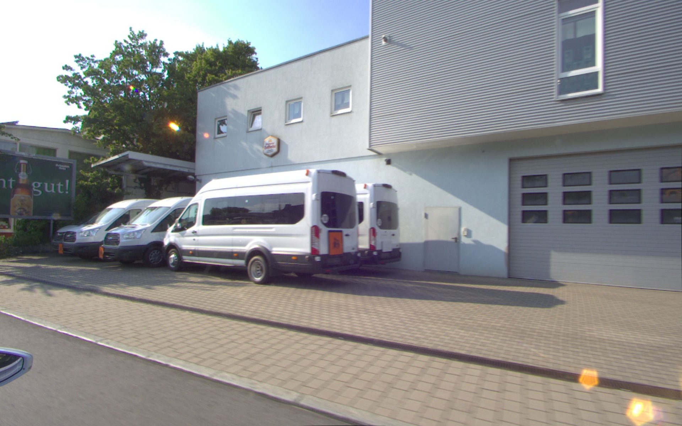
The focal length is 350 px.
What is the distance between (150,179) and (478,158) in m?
17.8

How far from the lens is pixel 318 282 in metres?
9.10

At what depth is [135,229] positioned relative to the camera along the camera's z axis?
11219mm

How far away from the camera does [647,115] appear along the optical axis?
7936mm

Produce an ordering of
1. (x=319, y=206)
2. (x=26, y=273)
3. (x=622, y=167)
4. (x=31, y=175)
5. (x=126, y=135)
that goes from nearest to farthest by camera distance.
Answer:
(x=319, y=206) < (x=622, y=167) < (x=26, y=273) < (x=31, y=175) < (x=126, y=135)

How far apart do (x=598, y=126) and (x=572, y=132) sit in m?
0.67

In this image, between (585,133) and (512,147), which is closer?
(585,133)

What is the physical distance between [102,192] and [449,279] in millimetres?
17668

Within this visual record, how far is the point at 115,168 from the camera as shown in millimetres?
18086

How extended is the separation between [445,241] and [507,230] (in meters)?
1.87

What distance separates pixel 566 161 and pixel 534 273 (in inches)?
127

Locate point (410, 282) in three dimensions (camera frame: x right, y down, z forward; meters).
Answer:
(1.87, 1.65, 9.51)

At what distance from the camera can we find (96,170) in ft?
63.5

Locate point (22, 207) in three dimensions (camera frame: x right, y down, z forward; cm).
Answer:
(-1423, -50, 1555)

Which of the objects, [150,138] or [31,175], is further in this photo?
[150,138]

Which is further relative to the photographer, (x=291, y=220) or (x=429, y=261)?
(x=429, y=261)

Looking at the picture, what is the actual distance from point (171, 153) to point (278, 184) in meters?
16.2

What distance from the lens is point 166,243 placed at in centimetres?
1100

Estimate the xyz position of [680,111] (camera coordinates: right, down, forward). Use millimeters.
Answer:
(7460, -2294, 7681)

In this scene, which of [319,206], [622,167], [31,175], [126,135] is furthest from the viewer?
[126,135]

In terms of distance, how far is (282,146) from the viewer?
15.4 metres

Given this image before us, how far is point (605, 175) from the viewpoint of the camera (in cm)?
938

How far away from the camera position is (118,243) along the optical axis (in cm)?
1126
